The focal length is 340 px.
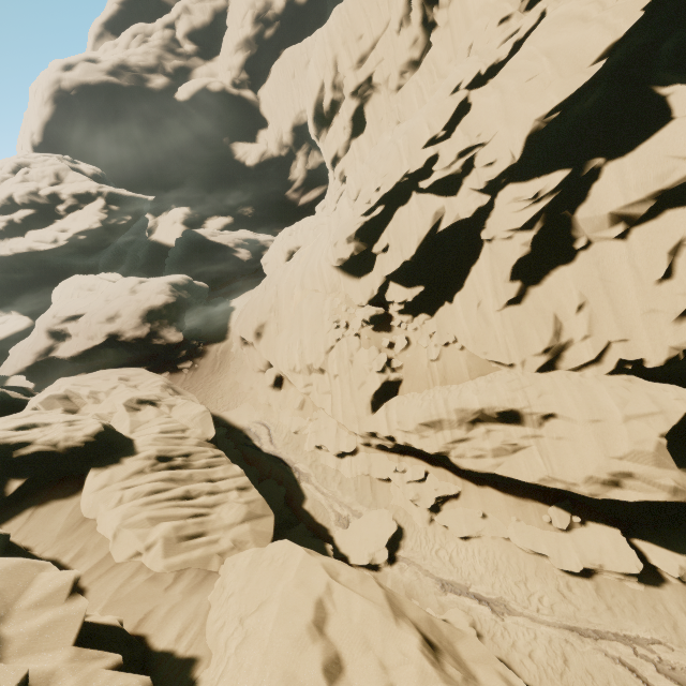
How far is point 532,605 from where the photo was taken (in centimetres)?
1127

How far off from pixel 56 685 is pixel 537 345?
617 inches

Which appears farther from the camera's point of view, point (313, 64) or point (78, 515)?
point (313, 64)

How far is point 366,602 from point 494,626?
560cm

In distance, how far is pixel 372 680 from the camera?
6906mm

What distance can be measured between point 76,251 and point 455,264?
51724 millimetres

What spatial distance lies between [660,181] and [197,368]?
30.2 meters

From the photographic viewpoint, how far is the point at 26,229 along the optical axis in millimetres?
46125

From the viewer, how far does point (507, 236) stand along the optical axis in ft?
46.8

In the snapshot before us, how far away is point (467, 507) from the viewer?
1434cm

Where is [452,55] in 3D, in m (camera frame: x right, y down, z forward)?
(7.18, -18.81, 22.42)

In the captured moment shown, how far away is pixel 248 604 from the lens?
813 centimetres

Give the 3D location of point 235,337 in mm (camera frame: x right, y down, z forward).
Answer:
(-8283, -453, 26375)

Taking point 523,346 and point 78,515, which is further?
point 523,346

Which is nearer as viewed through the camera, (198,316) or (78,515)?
(78,515)

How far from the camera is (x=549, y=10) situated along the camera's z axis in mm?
15070

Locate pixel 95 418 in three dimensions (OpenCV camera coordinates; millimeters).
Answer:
(-10349, 3165, 14367)

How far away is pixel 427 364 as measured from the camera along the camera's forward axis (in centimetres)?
1656

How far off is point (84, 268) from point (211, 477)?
5343 cm

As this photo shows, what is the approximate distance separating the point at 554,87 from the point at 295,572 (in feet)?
56.3

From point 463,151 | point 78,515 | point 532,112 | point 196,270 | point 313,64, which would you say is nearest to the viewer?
point 78,515

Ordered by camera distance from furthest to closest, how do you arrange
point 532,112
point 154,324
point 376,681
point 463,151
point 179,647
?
1. point 154,324
2. point 463,151
3. point 532,112
4. point 179,647
5. point 376,681

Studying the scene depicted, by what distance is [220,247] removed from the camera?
53.2m
